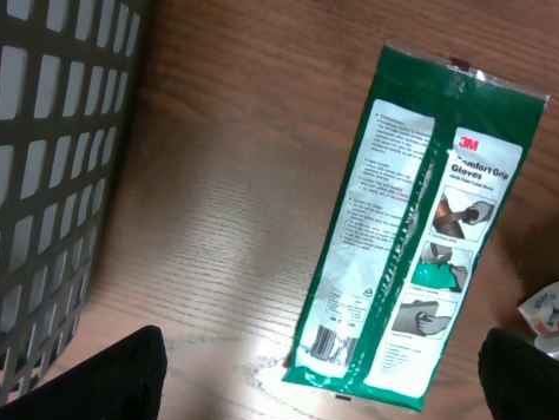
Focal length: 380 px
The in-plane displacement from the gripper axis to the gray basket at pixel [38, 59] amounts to 11 cm left and 6 cm up.
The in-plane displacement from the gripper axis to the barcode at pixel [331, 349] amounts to 1 cm right and 19 cm down.
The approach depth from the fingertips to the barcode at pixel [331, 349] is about 18 cm.
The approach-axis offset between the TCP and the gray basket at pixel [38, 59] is 9 cm.
